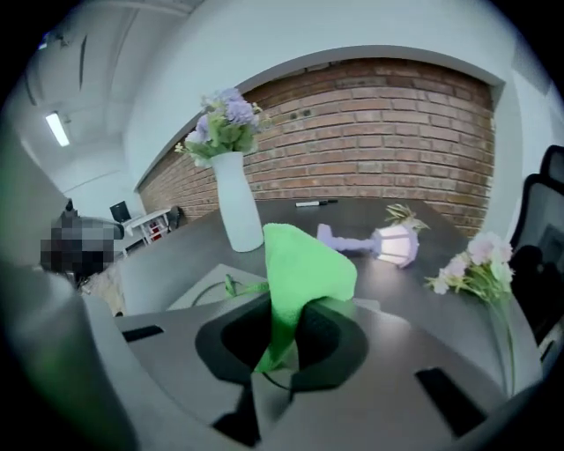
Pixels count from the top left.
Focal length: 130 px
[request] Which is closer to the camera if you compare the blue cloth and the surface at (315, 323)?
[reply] I can't spot any blue cloth.
